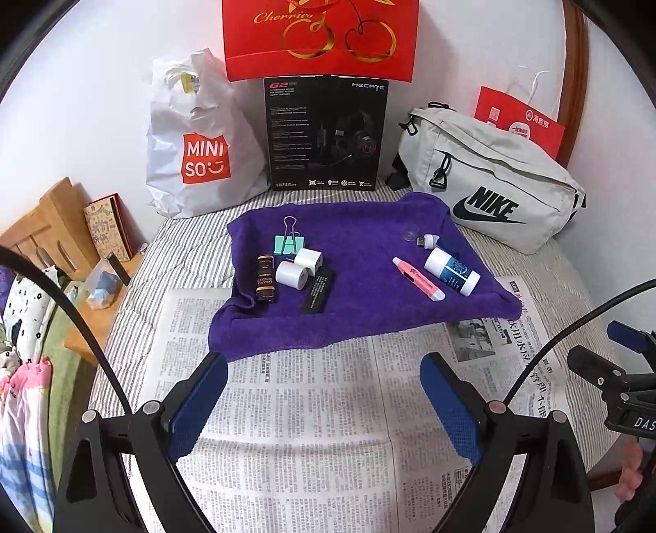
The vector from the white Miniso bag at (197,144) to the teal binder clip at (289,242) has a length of 0.224 m.
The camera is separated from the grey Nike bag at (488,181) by 0.339 m.
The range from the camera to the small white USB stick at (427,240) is 0.353 m.
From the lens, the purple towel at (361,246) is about 0.367 m away.
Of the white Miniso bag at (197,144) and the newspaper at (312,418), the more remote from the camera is the white Miniso bag.
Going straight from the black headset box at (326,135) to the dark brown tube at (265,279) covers 0.282 m.
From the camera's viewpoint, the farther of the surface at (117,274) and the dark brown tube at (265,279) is the surface at (117,274).
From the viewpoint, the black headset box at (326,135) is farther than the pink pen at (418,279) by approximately 0.081 m.
